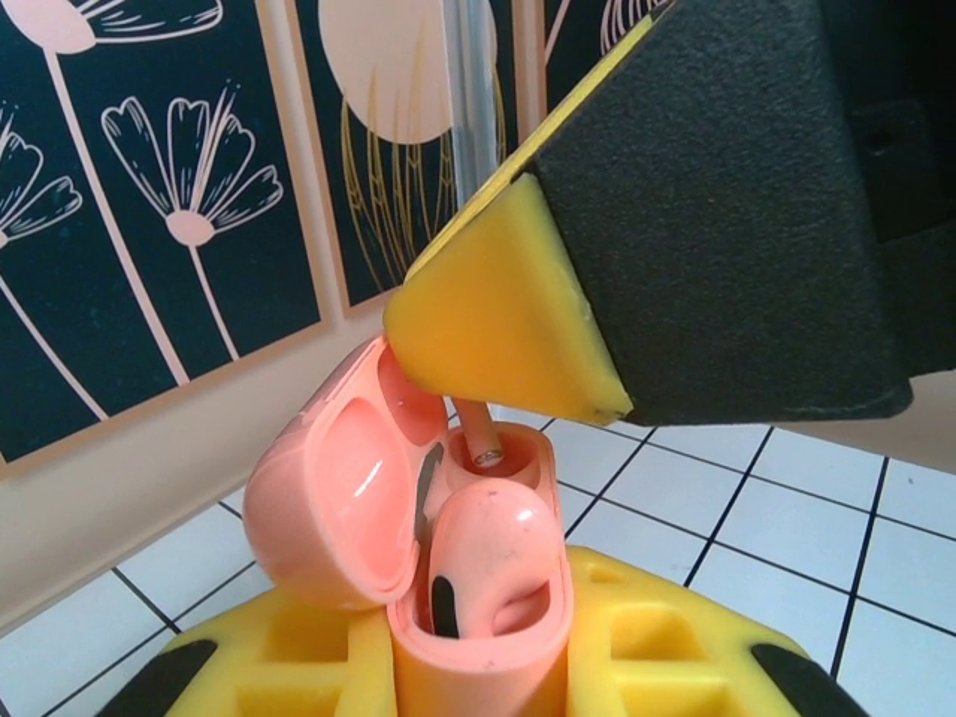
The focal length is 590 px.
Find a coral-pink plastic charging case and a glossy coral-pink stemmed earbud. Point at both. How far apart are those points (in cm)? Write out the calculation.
Coral-pink plastic charging case: pixel (333, 489), depth ≈ 6.5 cm
Glossy coral-pink stemmed earbud: pixel (496, 537), depth ≈ 6.4 cm
Gap in the image plane ≈ 1.9 cm
Depth gap = 6.5 - 6.4 = 0.1 cm
Distance = √(gap in the image plane² + depth gap²) = √(1.9² + 0.1²) = 1.9 cm
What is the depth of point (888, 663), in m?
0.370
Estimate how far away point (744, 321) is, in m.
0.068
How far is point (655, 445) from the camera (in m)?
0.593
